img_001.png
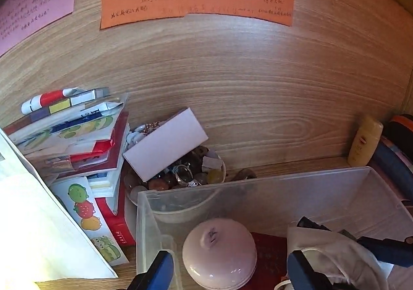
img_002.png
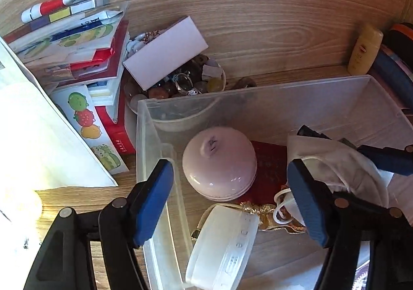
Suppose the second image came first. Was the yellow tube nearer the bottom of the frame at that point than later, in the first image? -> no
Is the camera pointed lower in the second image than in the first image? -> yes
